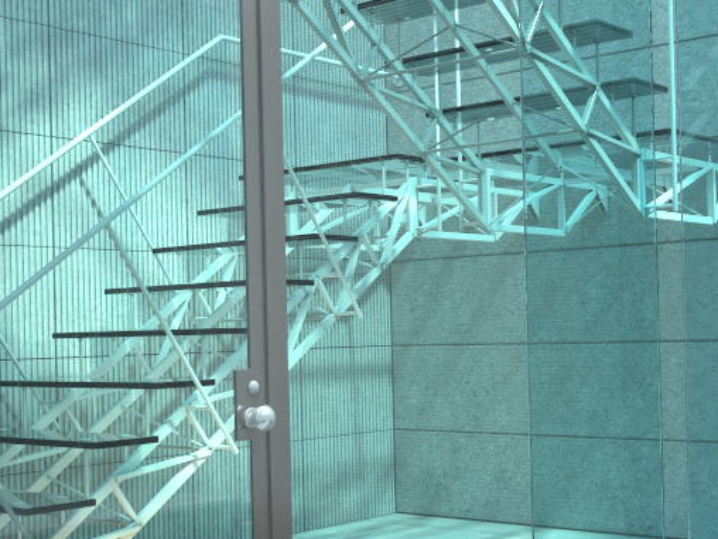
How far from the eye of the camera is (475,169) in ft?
10.5

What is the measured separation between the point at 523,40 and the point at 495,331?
31.1 inches

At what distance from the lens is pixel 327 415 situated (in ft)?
8.91

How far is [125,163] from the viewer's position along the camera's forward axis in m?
2.33

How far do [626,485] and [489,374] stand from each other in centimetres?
44

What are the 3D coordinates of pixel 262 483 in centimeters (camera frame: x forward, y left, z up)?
(255, 20, -44)

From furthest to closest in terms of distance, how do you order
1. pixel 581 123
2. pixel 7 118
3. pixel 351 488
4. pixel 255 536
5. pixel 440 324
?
pixel 581 123 > pixel 440 324 > pixel 351 488 > pixel 255 536 > pixel 7 118

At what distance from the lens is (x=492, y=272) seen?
127 inches

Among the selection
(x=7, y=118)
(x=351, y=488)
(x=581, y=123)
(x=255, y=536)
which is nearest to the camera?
(x=7, y=118)

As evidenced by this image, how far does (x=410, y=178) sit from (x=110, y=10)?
3.01ft

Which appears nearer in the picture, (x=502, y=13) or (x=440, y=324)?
(x=440, y=324)

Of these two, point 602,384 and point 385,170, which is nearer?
point 385,170

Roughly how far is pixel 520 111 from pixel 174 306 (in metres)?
1.34

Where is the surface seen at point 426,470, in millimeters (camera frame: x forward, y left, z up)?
(2975, -160, -480)

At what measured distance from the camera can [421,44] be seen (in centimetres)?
305

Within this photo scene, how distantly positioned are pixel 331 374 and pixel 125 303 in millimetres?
587

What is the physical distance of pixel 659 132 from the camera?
13.1 ft

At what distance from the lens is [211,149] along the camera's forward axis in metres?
2.50

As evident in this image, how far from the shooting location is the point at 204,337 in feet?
8.05

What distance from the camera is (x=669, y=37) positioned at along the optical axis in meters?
4.07

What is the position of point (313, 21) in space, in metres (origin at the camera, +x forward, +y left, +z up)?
(2.75, 0.10, 0.54)

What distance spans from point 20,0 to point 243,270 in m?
0.69

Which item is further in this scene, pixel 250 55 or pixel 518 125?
pixel 518 125
